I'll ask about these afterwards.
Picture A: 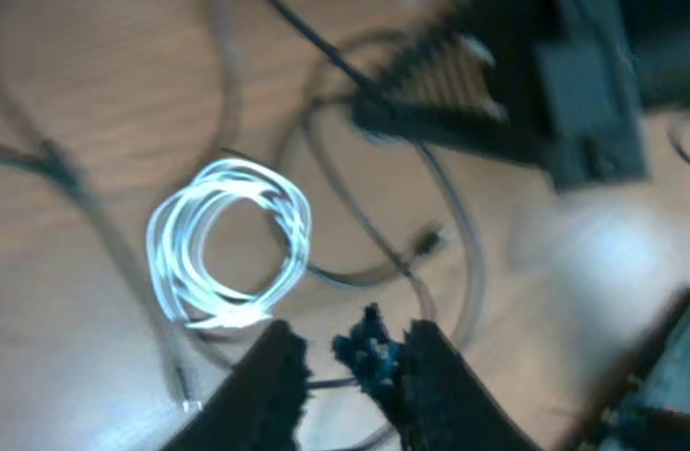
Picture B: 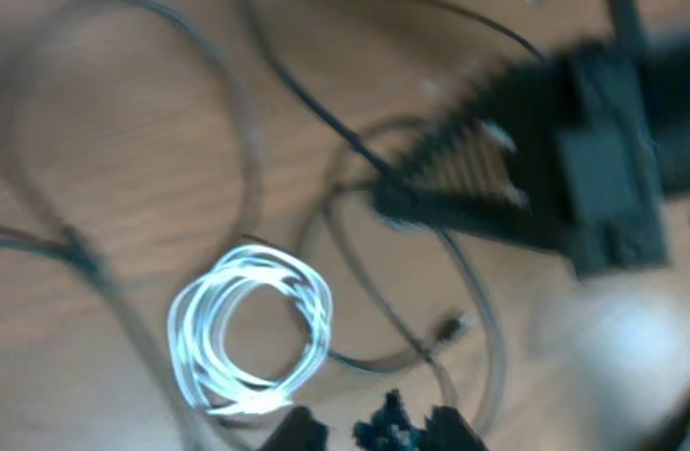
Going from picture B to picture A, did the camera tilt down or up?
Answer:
Down
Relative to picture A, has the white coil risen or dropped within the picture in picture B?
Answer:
Dropped
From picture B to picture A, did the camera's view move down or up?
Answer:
Down
